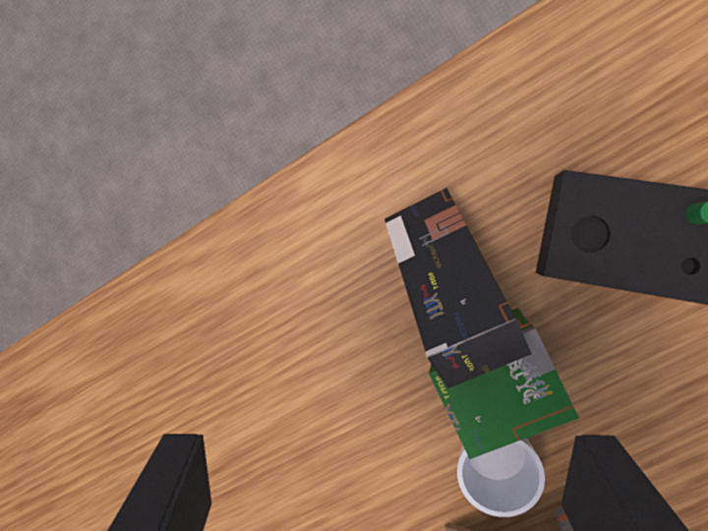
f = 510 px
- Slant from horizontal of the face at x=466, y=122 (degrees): 0 degrees
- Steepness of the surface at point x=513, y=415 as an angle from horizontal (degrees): 0 degrees
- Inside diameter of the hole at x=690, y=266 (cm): 1.1 cm
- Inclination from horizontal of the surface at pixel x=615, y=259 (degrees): 0 degrees
